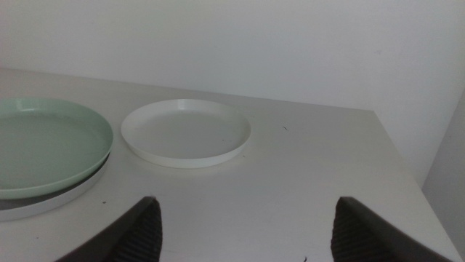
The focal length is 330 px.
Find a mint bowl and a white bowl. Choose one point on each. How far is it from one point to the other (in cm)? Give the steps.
Mint bowl: at (43, 142), depth ≈ 44.1 cm
White bowl: at (185, 132), depth ≈ 49.5 cm
Offset across the image ≈ 18.2 cm
Depth offset = 49.5 - 44.1 = 5.4 cm
Straight-line distance = √(offset across the image² + depth offset²) = √(18.2² + 5.4²) = 19.0 cm
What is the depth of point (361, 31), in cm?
57.1
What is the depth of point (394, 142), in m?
0.669
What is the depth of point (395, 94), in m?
0.620
